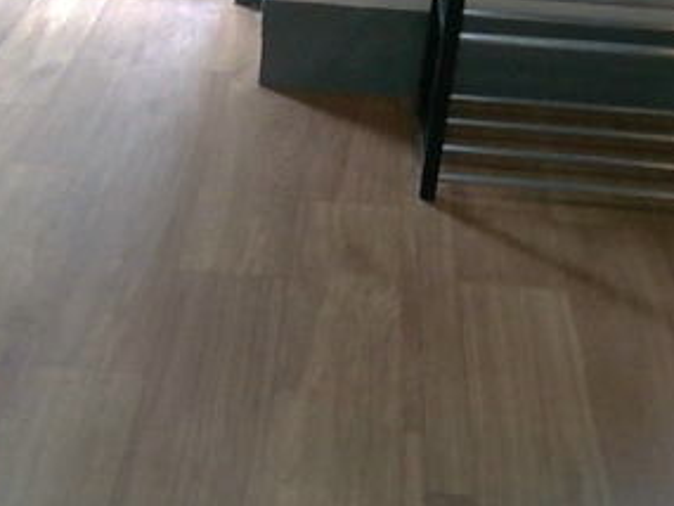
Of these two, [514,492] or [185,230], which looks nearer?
[514,492]

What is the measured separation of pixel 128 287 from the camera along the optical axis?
870mm

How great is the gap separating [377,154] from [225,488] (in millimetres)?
495

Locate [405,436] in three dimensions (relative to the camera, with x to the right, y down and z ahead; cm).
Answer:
(5.2, 14.1, 74.9)

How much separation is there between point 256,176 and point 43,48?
460 mm

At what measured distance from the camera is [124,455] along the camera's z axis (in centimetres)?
72.0

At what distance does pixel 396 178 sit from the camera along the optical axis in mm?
1045

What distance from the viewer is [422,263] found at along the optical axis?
36.16 inches

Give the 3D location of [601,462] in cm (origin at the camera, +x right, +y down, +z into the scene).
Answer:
(19.9, 15.7, 74.0)

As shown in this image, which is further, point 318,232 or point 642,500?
point 318,232

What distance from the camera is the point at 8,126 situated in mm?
1105

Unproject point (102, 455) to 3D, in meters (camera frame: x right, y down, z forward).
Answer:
(-0.178, 0.153, 0.719)

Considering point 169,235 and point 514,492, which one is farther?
point 169,235

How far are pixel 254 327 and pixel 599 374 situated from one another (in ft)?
0.965

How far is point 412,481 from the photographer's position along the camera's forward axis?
2.353 ft

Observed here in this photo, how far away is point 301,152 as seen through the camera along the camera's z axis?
108.6cm

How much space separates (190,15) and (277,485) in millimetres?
894

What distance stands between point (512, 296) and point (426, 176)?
0.181 meters

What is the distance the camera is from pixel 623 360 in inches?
32.47

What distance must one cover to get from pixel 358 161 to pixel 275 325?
0.297 meters

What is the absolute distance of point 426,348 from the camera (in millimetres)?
824
